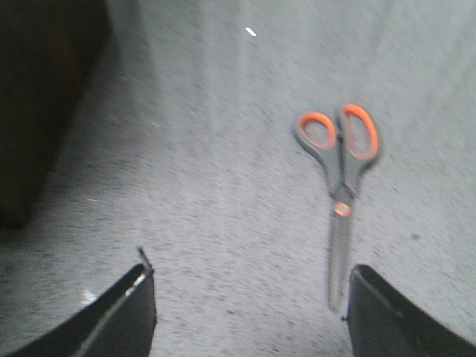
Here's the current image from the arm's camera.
### how far ahead along the gripper direction is the scissors near (339, 193)
I need it in m. No need to be exact. Format: JSON
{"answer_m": 0.20}

### Would you say the scissors near (339, 193) is left or right of the gripper? Format: JSON
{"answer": "right"}

